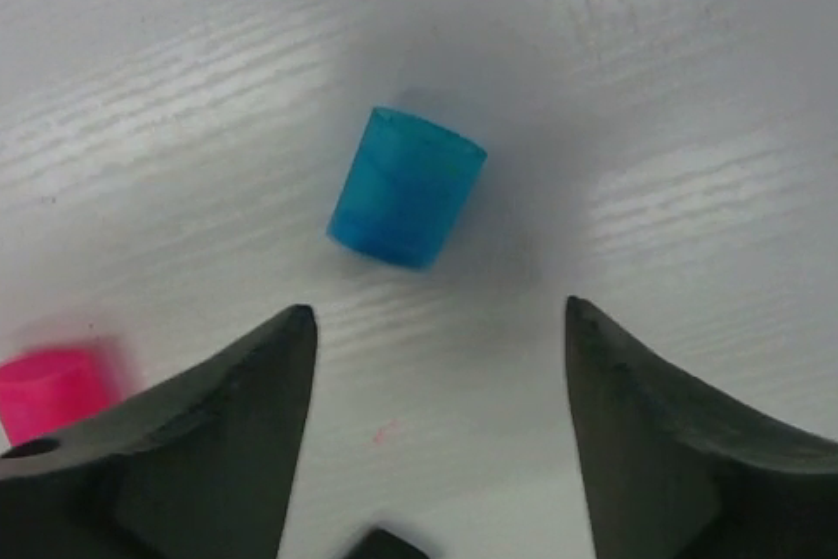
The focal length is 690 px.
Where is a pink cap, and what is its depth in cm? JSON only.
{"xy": [40, 389], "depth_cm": 16.1}
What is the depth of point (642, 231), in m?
0.164
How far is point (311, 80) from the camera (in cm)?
15.1
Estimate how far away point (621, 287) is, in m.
0.169
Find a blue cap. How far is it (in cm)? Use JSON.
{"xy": [415, 170], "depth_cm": 14.5}
